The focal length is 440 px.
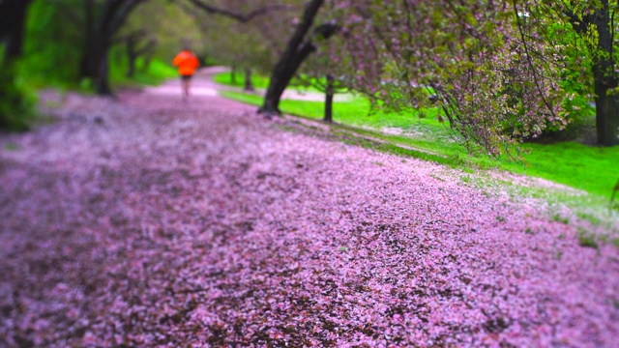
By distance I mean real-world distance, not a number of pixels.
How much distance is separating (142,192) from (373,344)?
7.27 m

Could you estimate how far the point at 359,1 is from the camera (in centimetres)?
786

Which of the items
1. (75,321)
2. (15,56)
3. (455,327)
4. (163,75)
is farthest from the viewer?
(163,75)

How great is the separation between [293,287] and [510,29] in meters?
1.92

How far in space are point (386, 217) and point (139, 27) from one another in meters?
26.9

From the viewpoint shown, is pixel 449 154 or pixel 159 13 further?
pixel 159 13

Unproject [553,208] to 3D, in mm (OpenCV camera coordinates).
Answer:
(1001, 141, 1821)

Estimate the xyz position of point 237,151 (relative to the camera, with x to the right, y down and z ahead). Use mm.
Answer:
(-1483, -468, 9148)

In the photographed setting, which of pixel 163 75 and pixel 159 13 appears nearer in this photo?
pixel 159 13

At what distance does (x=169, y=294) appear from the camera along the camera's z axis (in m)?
4.84

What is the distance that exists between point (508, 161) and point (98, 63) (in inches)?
716

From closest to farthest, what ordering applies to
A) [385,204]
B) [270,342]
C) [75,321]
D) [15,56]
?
[385,204]
[270,342]
[75,321]
[15,56]

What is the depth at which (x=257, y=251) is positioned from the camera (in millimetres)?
4273

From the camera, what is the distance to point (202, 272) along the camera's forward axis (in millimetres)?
4855

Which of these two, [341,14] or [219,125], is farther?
[219,125]

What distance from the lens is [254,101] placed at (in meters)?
14.4

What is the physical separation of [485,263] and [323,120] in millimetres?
2909

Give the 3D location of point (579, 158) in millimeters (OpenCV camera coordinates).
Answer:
(1157, -68, 1903)

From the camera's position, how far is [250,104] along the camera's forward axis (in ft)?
46.0

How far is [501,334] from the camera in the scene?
1.68 metres

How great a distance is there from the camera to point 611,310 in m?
1.42

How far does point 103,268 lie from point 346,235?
5042mm

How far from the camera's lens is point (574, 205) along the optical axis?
5.73ft
